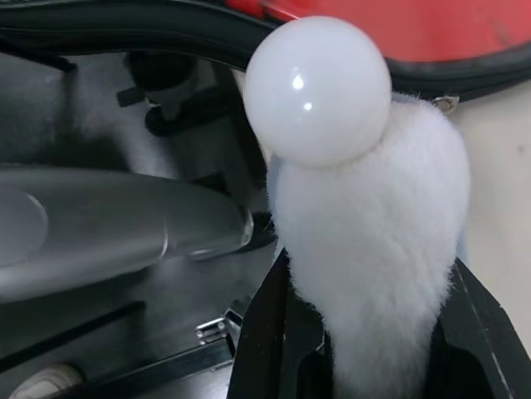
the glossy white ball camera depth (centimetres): 5.8
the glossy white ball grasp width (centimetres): 2.2
